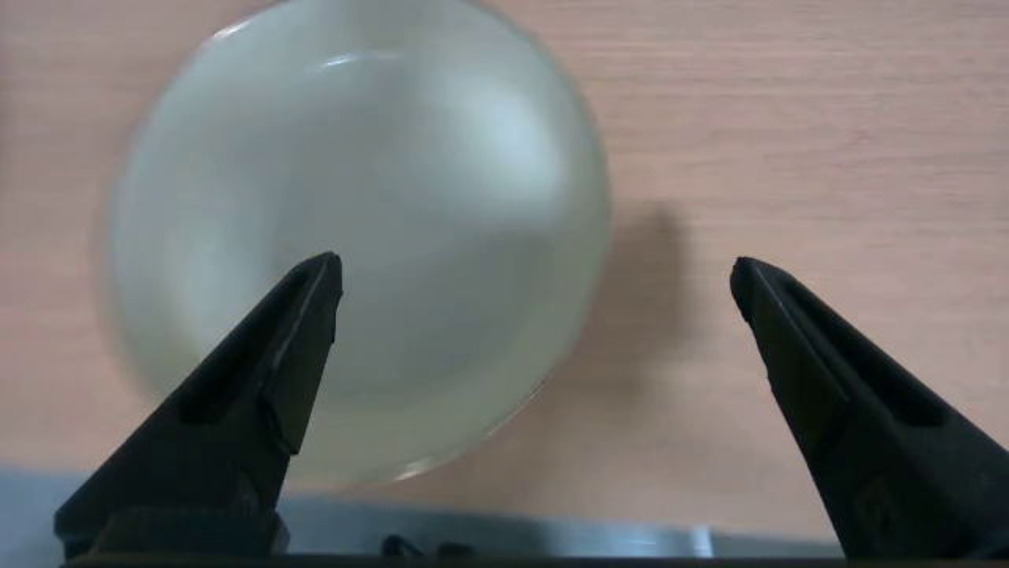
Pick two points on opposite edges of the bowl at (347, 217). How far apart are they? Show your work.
Actual size ≈ 16.2 cm
Opposite edges: (156, 105), (569, 348)
Size in pixels = sqrt((569 - 156)^2 + (348 - 105)^2) = 479 px
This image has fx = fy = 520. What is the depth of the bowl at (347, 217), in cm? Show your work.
Distance = focal length * actual size / size in pixels = 520 * 16.2 / 479 = 17.6 cm
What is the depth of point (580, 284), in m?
0.169
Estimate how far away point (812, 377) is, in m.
0.088
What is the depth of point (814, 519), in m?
0.151
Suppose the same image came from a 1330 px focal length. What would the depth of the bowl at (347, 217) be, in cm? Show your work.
Distance = focal length * actual size / size in pixels = 1330 * 16.2 / 479 = 45.0 cm
